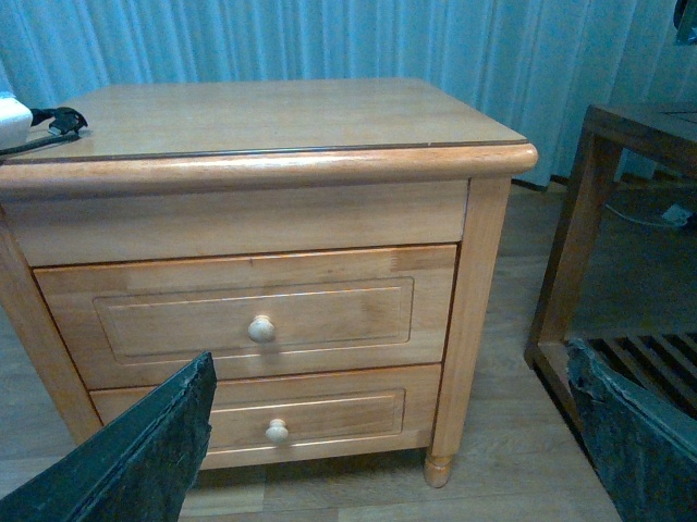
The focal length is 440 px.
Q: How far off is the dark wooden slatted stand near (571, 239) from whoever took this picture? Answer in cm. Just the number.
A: 71.5
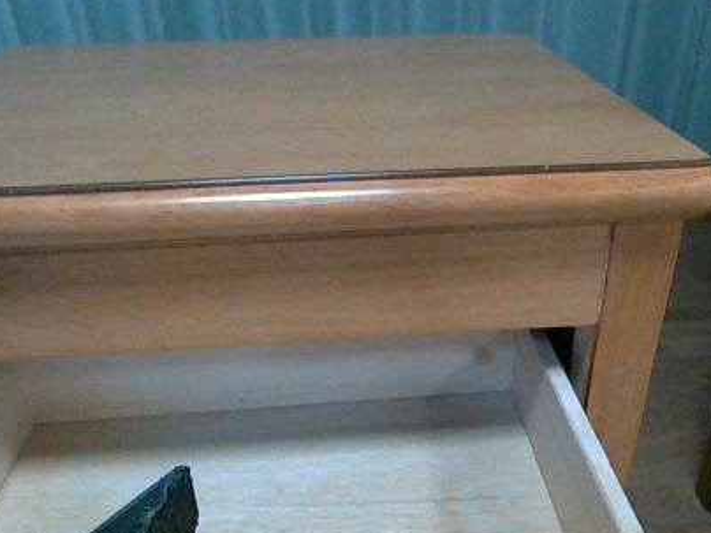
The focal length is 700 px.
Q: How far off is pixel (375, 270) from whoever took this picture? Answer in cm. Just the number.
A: 35.2
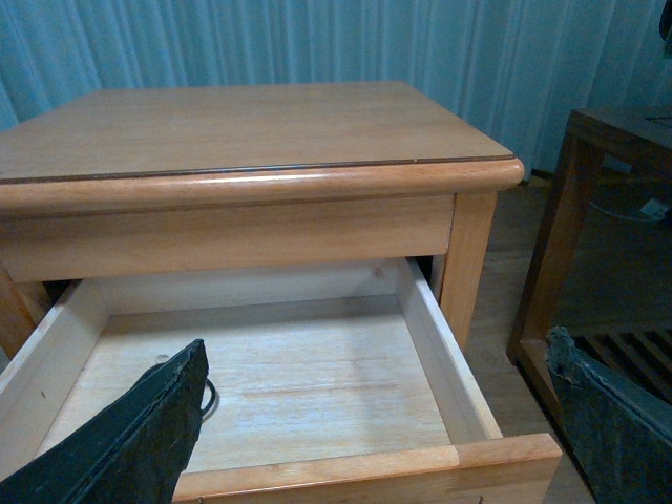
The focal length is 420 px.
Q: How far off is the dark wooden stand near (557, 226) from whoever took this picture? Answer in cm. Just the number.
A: 68.8
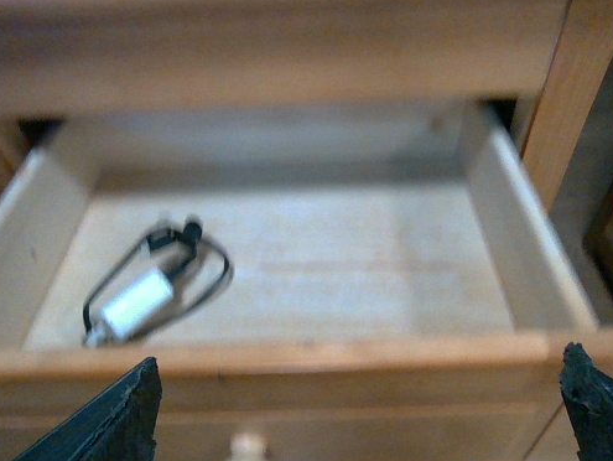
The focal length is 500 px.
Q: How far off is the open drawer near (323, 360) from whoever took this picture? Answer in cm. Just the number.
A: 19.7
